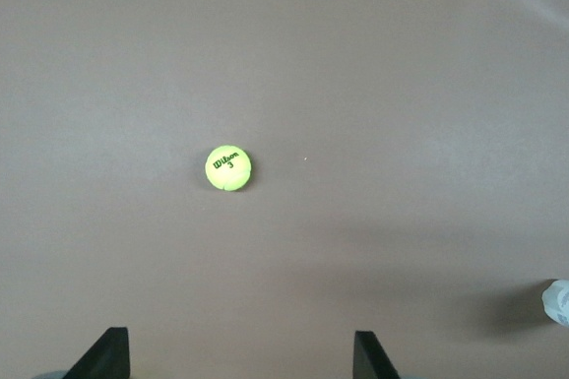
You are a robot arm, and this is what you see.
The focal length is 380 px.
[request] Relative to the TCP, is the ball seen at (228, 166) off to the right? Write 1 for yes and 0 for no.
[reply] 0
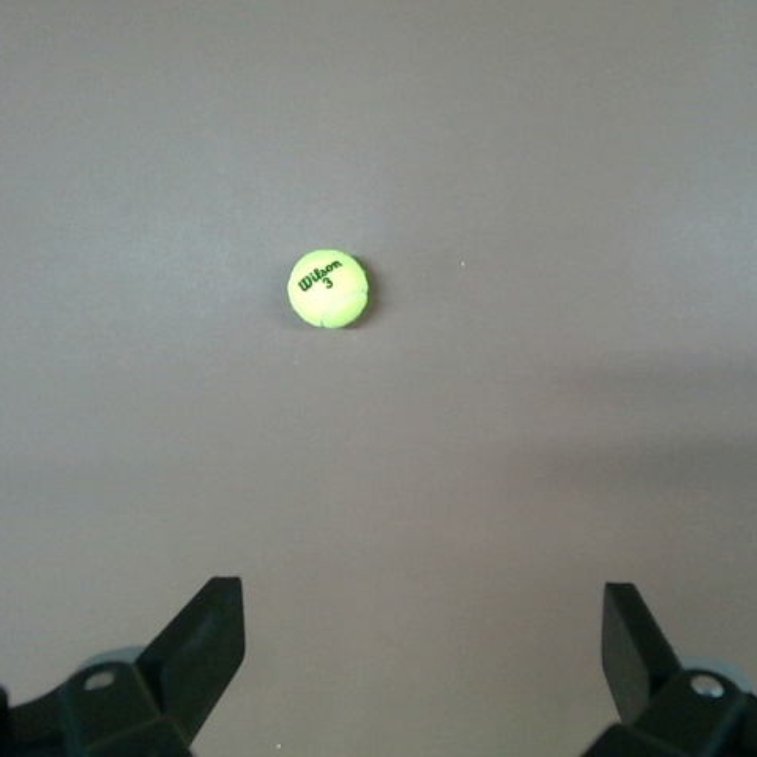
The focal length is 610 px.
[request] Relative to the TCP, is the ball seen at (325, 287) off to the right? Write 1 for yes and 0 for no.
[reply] 0
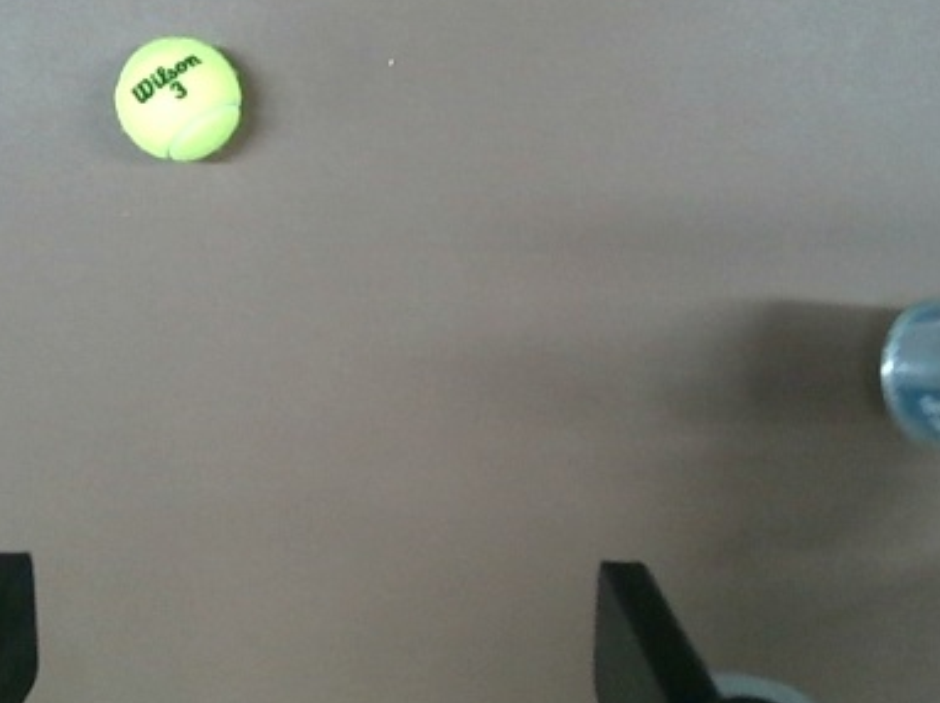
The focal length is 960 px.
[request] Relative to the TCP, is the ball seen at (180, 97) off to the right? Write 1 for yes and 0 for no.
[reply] 0
